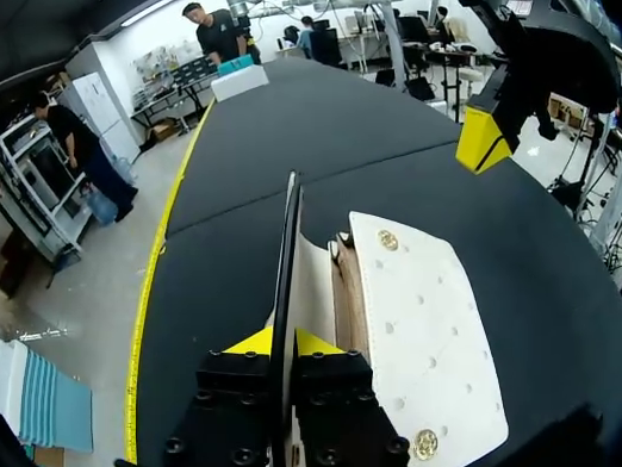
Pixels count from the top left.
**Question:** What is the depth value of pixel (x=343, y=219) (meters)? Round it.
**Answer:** Roughly 0.36 meters

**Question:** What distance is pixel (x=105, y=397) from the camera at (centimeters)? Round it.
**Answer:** Roughly 91 centimeters

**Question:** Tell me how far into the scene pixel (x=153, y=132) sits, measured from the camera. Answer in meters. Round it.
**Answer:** Roughly 4.25 meters

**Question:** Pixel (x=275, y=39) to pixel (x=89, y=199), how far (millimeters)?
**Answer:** Roughly 4879 millimeters

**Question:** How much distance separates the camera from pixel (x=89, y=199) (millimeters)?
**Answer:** Roughly 2165 millimeters

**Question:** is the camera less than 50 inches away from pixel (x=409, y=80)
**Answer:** No

